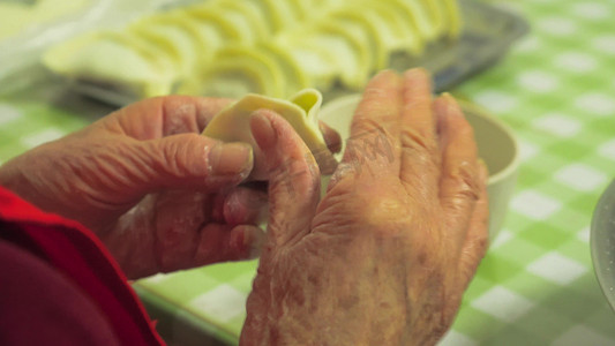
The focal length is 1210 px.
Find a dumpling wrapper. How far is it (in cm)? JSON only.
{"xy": [285, 108], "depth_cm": 57.2}
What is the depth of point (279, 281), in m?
0.53
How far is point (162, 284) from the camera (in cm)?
67.1
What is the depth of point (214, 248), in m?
0.62
